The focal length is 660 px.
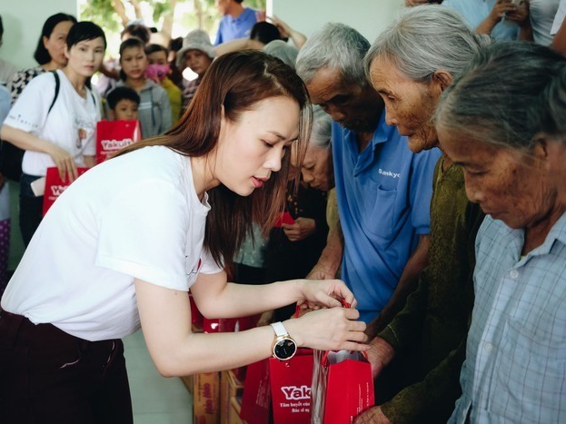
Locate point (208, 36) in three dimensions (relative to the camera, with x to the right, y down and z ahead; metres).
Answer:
(-0.64, -1.51, 5.67)

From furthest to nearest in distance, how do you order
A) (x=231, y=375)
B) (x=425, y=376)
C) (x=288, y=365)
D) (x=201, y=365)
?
1. (x=231, y=375)
2. (x=288, y=365)
3. (x=425, y=376)
4. (x=201, y=365)

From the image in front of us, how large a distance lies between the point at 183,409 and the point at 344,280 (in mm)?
1571

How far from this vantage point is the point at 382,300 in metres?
2.02

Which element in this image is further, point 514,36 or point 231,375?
point 514,36

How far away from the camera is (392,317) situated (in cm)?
192

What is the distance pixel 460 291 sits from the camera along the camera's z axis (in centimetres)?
154

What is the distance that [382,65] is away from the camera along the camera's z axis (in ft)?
5.44

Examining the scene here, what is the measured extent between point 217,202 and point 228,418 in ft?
4.31

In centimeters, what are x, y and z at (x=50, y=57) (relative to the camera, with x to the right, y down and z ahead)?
(-150, -100, 424)

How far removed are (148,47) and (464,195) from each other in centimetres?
481

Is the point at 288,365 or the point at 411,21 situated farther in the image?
the point at 288,365

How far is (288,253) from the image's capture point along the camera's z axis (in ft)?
8.90

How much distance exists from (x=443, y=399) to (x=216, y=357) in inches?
20.3

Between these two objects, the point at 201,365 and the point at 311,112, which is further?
the point at 311,112

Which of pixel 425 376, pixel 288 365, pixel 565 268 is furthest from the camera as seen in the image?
pixel 288 365

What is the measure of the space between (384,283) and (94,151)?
249 centimetres

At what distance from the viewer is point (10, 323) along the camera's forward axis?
4.90 feet

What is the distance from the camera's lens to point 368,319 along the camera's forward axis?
2060 millimetres

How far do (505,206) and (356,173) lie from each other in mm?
963

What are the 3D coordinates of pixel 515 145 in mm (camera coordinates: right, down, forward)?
(376, -107, 1063)

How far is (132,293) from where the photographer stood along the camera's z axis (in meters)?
1.44

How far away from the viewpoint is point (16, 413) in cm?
152
